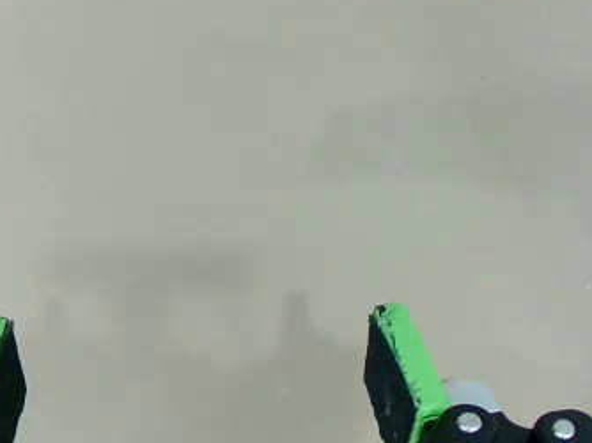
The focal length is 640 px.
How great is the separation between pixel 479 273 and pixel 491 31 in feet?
0.327

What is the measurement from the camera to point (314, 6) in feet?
0.822

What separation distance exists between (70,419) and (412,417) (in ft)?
0.598

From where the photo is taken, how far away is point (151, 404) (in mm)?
249

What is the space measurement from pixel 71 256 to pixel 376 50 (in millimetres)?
148

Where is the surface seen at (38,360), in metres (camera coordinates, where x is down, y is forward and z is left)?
(0.059, 0.247, 0.105)

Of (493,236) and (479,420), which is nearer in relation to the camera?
(479,420)

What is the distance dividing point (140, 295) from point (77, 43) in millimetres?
107

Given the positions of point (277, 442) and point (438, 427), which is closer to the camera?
point (438, 427)

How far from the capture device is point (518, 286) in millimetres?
254

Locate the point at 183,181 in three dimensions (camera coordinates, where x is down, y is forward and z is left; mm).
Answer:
(-16, 249, 44)

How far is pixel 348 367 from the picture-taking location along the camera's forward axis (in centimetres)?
25.2

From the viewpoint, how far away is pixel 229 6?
0.818 ft

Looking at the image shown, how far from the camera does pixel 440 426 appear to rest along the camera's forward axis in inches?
4.14

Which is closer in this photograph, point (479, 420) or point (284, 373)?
point (479, 420)

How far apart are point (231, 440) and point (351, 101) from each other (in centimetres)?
14.4

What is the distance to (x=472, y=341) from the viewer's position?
0.253m

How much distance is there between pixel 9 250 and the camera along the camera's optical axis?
246 mm

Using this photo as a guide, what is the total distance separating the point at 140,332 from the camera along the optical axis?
9.79 inches

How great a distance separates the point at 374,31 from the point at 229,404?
16.1cm

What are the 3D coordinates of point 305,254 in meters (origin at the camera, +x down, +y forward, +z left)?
(0.013, 0.251, -0.004)
